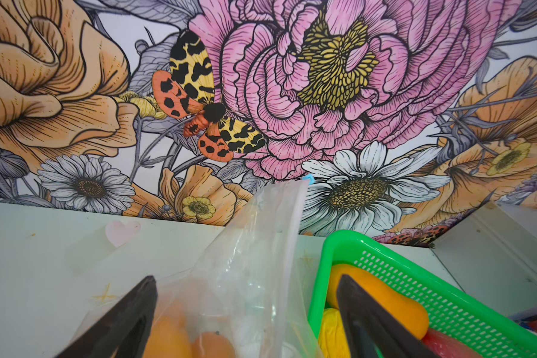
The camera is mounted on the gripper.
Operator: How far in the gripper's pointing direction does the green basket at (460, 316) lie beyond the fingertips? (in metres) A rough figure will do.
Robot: Close to 0.12 m.
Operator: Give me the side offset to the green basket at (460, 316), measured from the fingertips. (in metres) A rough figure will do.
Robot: Should be 0.32 m to the right.
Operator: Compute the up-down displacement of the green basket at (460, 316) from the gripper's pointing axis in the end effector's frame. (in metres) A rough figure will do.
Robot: It's 0.23 m down.
